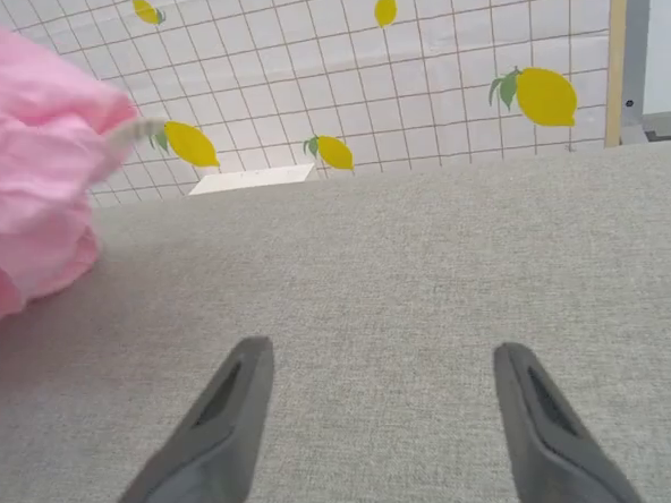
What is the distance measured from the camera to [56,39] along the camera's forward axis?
946mm

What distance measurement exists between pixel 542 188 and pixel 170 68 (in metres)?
0.757

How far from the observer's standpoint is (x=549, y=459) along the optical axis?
81 millimetres

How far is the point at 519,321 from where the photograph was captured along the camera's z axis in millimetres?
227

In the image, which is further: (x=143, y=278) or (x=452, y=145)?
(x=452, y=145)

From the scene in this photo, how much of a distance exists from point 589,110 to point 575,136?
4.1cm

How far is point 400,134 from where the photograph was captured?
882 mm

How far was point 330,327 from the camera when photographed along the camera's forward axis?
254mm

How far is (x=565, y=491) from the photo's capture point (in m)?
0.076

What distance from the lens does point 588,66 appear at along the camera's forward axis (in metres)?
0.748

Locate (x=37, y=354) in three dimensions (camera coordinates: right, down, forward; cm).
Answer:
(-15.6, 5.4, 29.9)

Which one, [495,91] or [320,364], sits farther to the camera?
[495,91]

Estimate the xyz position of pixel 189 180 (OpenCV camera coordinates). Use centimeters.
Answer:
(-26.2, -12.6, 105.4)

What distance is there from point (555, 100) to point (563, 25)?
0.098 m

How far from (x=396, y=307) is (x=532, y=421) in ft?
0.540

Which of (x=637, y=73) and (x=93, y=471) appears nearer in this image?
(x=93, y=471)

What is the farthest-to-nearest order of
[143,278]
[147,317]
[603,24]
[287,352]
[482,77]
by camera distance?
1. [482,77]
2. [603,24]
3. [143,278]
4. [147,317]
5. [287,352]

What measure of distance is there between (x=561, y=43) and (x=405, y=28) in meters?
0.207

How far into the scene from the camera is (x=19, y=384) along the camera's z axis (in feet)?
0.922

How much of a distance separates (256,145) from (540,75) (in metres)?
0.457

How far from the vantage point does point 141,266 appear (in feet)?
1.150

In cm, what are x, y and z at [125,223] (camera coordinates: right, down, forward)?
(-15.2, -1.9, 42.0)

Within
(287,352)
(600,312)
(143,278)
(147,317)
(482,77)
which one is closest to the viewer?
(600,312)
